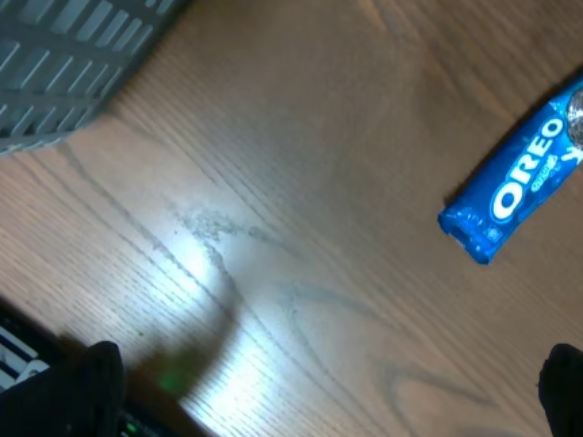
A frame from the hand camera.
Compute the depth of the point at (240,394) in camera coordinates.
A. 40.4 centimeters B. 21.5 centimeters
A

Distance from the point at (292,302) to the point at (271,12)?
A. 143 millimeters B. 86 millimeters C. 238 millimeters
C

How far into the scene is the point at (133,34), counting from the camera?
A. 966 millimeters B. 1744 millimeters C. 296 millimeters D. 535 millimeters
C

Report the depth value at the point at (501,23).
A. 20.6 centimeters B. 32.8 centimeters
B

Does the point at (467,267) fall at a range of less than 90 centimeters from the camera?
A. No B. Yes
B

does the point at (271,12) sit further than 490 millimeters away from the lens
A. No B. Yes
A

